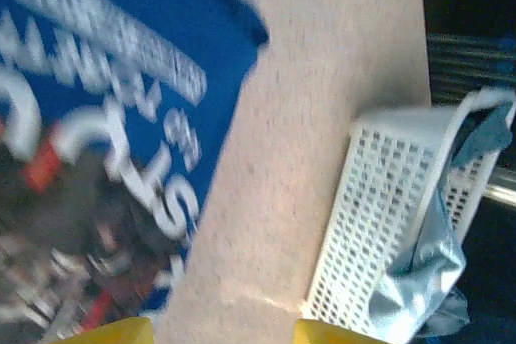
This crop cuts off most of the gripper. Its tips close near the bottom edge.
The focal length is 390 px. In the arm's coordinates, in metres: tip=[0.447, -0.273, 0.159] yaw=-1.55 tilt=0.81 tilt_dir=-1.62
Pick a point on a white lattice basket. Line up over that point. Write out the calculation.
White lattice basket: pixel (377, 206)
Going straight down, the gripper lands at: (42, 196)
Gap right in the image ≈ 0.297 m
Gap up in the image ≈ -0.127 m
Image right, in the arm's axes = (cos(yaw), sin(yaw)) = (cos(-1.55), sin(-1.55)) = (0.021, -1.000)
Image up, in the arm's axes = (-sin(yaw), cos(yaw)) = (1.000, 0.021)
Move = gap right × image right + gap up × image up = 0.297 × (0.021, -1.000) + (-0.127) × (1.000, 0.021) = (-0.121, -0.300) m
Goal = tip + move = (0.447, -0.273) + (-0.121, -0.300) = (0.326, -0.573) m
Distance to move = √((-0.121)² + (-0.300)²) = 0.323 m
Lined up to begin with (within 0.02 m)? 0.323 ≥ 0.02, so no
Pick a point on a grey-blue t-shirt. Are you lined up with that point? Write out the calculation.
Grey-blue t-shirt: pixel (427, 276)
Going straight down, the gripper lands at: (42, 196)
Gap right in the image ≈ 0.260 m
Gap up in the image ≈ -0.152 m
Image right, in the arm's axes = (cos(yaw), sin(yaw)) = (cos(-1.55), sin(-1.55)) = (0.021, -1.000)
Image up, in the arm's axes = (-sin(yaw), cos(yaw)) = (1.000, 0.021)
Move = gap right × image right + gap up × image up = 0.260 × (0.021, -1.000) + (-0.152) × (1.000, 0.021) = (-0.147, -0.263) m
Goal = tip + move = (0.447, -0.273) + (-0.147, -0.263) = (0.300, -0.536) m
Distance to move = √((-0.147)² + (-0.263)²) = 0.301 m
Lined up (within 0.02 m)? 0.301 ≥ 0.02, so no
